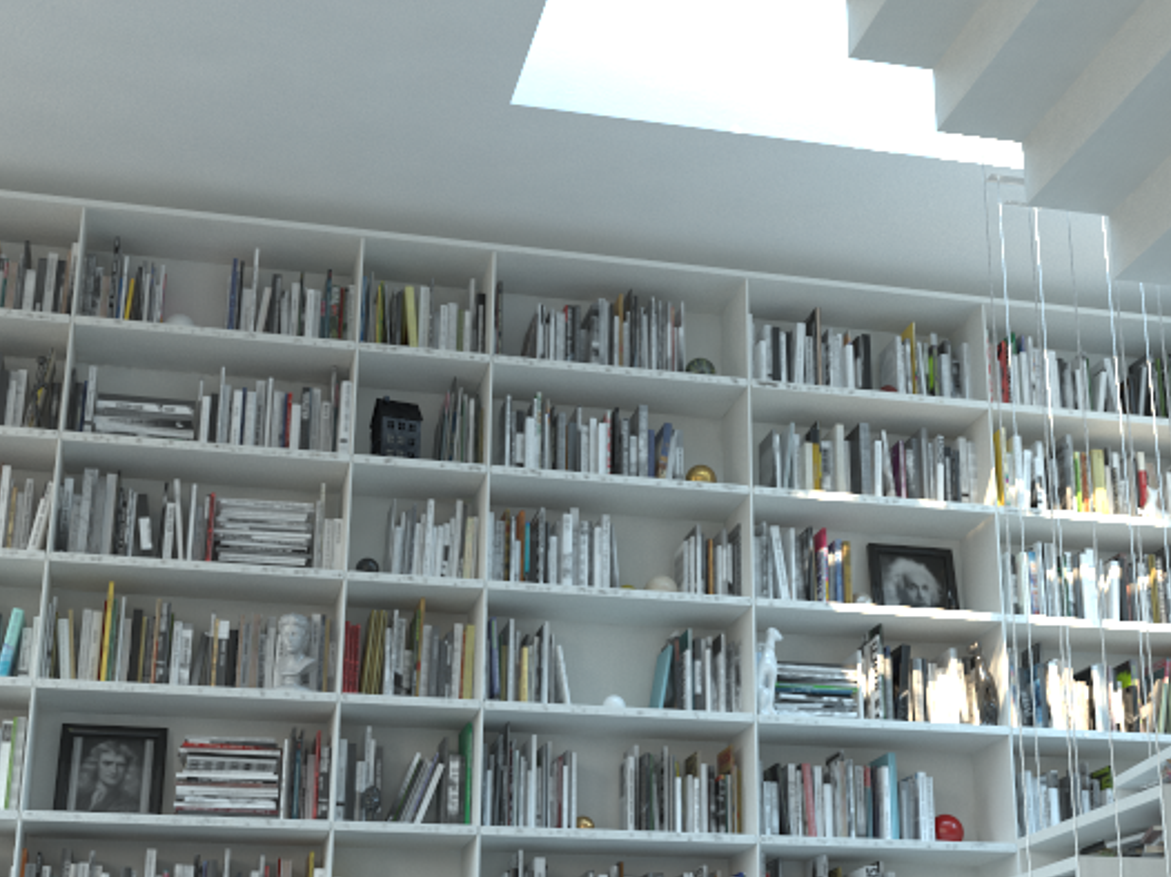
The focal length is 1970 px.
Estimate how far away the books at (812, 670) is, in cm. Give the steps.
Edge pixels: (777, 670), (855, 671)
Real size ≈ 25.1 cm
Size in pixels = √((855 − 777)² + (671 − 670)²) = 78 px
Depth = focal length × real size / size in pixels = 1970 × 25.1 / 78 = 633.9 cm
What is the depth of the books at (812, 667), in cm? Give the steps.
Edge pixels: (776, 668), (855, 669)
Real size ≈ 25.4 cm
Size in pixels = √((855 − 776)² + (669 − 668)²) = 79 px
Depth = focal length × real size / size in pixels = 1970 × 25.4 / 79 = 633.4 cm
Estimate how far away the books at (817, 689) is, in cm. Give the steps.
Edge pixels: (775, 689), (857, 688)
Real size ≈ 26.1 cm
Size in pixels = √((857 − 775)² + (689 − 688)²) = 82 px
Depth = focal length × real size / size in pixels = 1970 × 26.1 / 82 = 627.0 cm
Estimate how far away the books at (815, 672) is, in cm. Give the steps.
Edge pixels: (776, 670), (854, 672)
Real size ≈ 24.9 cm
Size in pixels = √((854 − 776)² + (672 − 670)²) = 78 px
Depth = focal length × real size / size in pixels = 1970 × 24.9 / 78 = 628.9 cm
